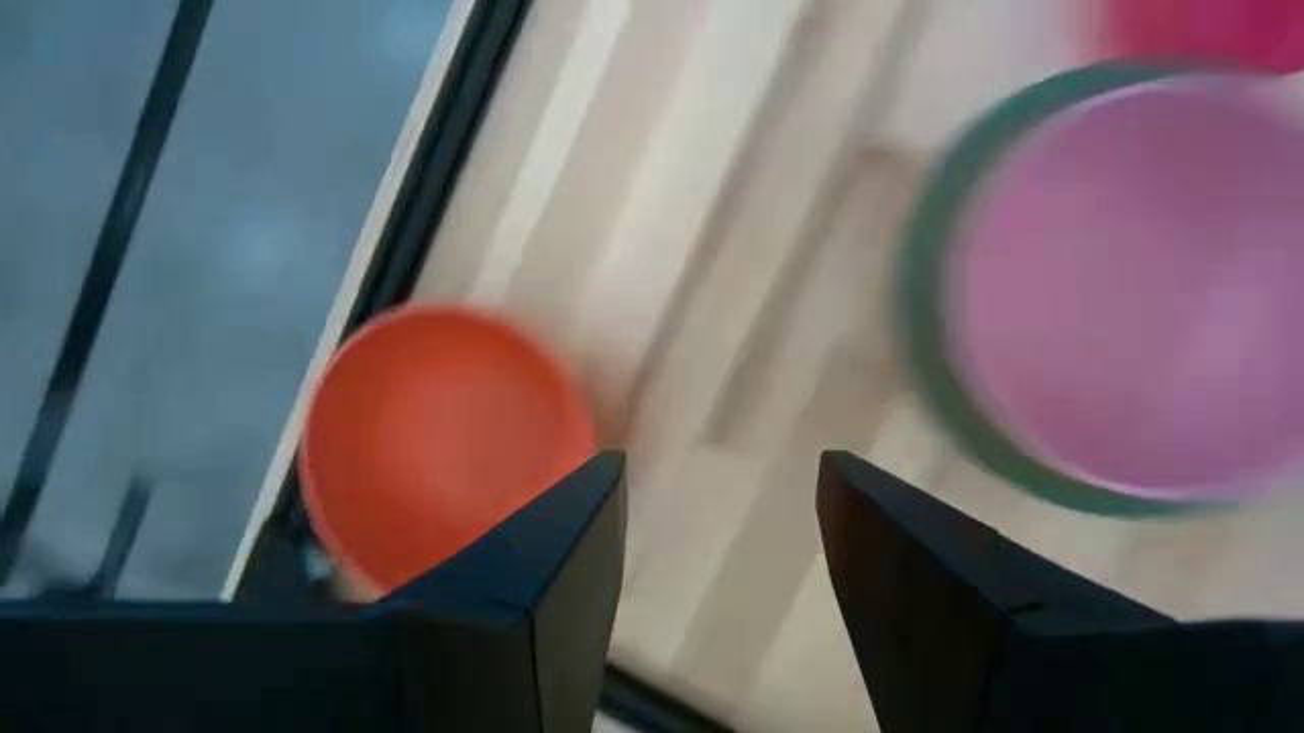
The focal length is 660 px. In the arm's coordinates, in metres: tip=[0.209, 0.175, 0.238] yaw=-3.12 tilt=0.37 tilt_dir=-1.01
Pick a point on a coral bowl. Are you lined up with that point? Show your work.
Coral bowl: pixel (439, 436)
Going straight down, the gripper lands at: (771, 395)
Error right in the image: about -0.185 m
Error up in the image: about -0.024 m
Image right, in the arm's axes = (cos(yaw), sin(yaw)) = (cos(-3.12), sin(-3.12)) = (-1.000, -0.022)
Image up, in the arm's axes = (-sin(yaw), cos(yaw)) = (0.022, -1.000)
Move = error right * image right + error up * image up = -0.185 * (-1.000, -0.022) + (-0.024) * (0.022, -1.000) = (0.184, 0.028) m
Goal = tip + move = (0.209, 0.175) + (0.184, 0.028) = (0.393, 0.203) m
Length of the move = sqrt(0.184^2 + 0.028^2) = 0.186 m
Lined up (within 0.02 m)? 0.186 >= 0.02, so no
